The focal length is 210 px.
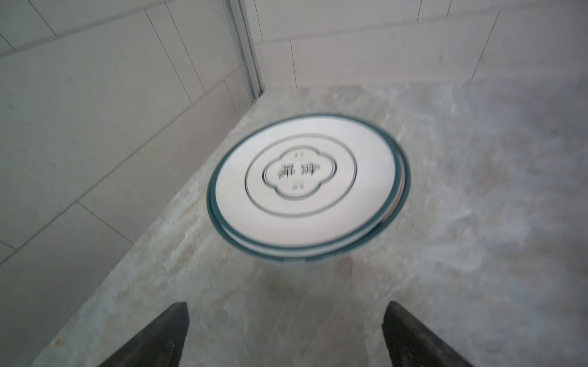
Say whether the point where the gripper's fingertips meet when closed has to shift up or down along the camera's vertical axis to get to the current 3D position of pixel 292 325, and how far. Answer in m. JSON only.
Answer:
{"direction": "down", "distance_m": 0.039}

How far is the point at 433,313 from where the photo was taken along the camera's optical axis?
0.129m

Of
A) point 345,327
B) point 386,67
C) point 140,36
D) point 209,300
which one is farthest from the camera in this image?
point 386,67

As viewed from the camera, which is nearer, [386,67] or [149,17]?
[149,17]

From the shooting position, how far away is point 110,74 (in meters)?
0.250

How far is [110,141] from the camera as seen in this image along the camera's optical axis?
257mm

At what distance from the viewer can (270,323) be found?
0.474ft

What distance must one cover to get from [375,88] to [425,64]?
9.0 cm

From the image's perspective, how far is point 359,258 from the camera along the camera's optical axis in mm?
161

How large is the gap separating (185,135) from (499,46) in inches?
19.15

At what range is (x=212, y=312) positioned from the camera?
0.158 meters

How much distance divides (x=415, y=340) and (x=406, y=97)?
0.311m

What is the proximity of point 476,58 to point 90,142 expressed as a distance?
1.759ft

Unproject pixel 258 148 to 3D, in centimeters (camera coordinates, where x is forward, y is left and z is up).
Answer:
(23.8, 3.6, 4.2)

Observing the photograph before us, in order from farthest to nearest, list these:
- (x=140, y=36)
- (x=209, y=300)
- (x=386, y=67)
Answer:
(x=386, y=67)
(x=140, y=36)
(x=209, y=300)

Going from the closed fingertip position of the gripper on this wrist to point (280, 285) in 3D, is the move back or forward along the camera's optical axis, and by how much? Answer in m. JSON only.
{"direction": "forward", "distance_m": 0.065}

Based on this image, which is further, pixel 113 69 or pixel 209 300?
pixel 113 69

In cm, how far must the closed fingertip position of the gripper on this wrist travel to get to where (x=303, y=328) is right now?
5.9

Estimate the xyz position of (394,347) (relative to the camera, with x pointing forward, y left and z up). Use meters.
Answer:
(0.083, -0.043, -0.061)

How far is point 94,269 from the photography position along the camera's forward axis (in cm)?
23.4

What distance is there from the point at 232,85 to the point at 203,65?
0.067m

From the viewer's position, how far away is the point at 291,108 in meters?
0.347

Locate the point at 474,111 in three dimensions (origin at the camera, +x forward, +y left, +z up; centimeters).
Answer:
(24.7, -22.3, 8.6)

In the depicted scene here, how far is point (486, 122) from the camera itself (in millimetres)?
230

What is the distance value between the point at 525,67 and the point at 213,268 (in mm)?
474

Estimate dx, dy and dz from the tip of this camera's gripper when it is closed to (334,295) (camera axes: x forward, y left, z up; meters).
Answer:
(0.052, -0.032, -0.022)
